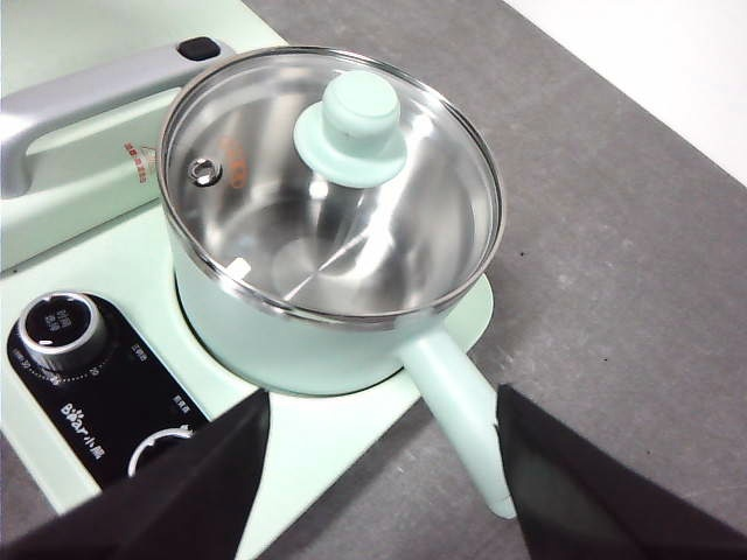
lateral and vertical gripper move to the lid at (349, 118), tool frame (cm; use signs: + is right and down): -1.3, -5.6
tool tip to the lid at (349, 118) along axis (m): 0.106
